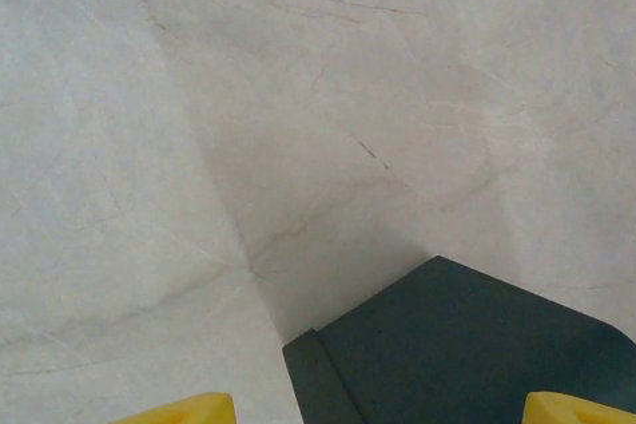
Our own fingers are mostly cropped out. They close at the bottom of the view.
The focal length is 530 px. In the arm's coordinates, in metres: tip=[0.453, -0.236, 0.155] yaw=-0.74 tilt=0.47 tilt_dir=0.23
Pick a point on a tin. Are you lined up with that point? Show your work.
Tin: pixel (491, 393)
Spot straight below the gripper: (289, 287)
Gap right in the image ≈ 0.035 m
Gap up in the image ≈ -0.009 m
Image right, in the arm's axes = (cos(yaw), sin(yaw)) = (cos(-0.74), sin(-0.74)) = (0.738, -0.674)
Image up, in the arm's axes = (-sin(yaw), cos(yaw)) = (0.674, 0.738)
Move = gap right × image right + gap up × image up = 0.035 × (0.738, -0.674) + (-0.009) × (0.674, 0.738) = (0.020, -0.030) m
New position = tip + move = (0.453, -0.236) + (0.020, -0.030) = (0.473, -0.266) m
Length of the move = √(0.020² + (-0.030)²) = 0.036 m
Lined up (within 0.02 m)? 0.036 ≥ 0.02, so no
